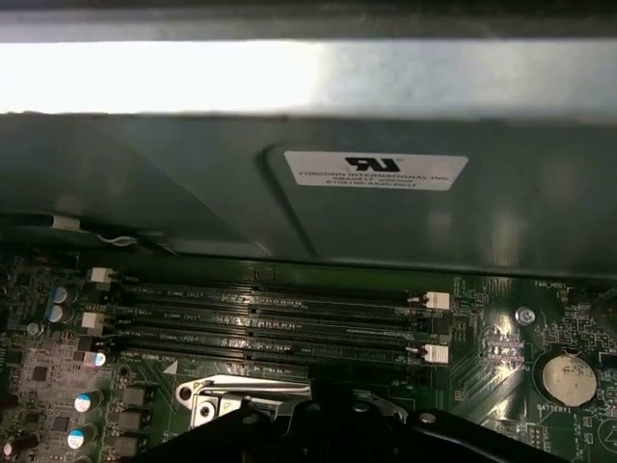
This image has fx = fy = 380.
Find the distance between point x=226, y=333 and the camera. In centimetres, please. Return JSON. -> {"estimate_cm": 17.7}
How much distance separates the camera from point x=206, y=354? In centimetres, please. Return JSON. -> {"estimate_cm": 17.7}
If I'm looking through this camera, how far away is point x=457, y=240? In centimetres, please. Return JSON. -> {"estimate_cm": 11.7}
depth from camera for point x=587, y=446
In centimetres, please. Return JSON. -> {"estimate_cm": 15.2}
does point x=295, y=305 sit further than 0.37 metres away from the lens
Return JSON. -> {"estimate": false}
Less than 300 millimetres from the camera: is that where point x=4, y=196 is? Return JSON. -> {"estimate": true}
